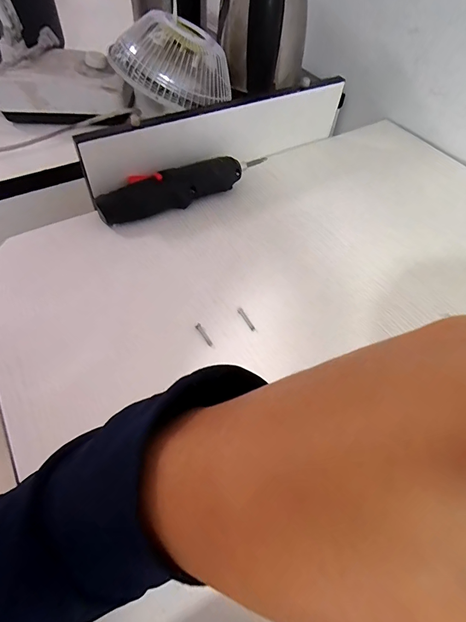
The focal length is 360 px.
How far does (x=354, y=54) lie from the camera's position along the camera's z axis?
2.157 feet

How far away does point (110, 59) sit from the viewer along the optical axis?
528 mm

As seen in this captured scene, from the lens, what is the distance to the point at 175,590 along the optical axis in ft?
0.754

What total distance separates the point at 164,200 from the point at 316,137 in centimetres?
28.8

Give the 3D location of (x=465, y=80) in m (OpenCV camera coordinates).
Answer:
(0.351, -0.347, 0.537)

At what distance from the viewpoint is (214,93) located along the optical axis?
0.556 m

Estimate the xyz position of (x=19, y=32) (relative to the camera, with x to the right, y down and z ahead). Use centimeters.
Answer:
(-31.6, -41.2, 52.6)

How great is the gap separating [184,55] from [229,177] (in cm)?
20.8

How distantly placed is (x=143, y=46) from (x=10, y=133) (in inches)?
10.44

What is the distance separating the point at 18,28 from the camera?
52.3 centimetres

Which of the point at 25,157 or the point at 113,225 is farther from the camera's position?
the point at 25,157

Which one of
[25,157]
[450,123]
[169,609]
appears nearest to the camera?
[169,609]

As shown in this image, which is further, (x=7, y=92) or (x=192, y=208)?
(x=7, y=92)

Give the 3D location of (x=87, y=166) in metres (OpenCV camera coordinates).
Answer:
(-0.170, -0.169, 0.417)

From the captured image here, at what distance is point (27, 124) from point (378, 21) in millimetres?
611

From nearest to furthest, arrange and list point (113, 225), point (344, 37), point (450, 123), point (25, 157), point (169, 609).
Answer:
point (169, 609)
point (113, 225)
point (25, 157)
point (450, 123)
point (344, 37)

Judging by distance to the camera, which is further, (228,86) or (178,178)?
(228,86)

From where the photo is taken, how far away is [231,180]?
48.4cm

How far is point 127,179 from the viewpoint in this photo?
1.473 ft

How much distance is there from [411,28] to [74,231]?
0.610 m

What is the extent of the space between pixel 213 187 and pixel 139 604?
17.04 inches

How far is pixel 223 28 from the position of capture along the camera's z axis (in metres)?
0.588

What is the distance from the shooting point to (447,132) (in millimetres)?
584
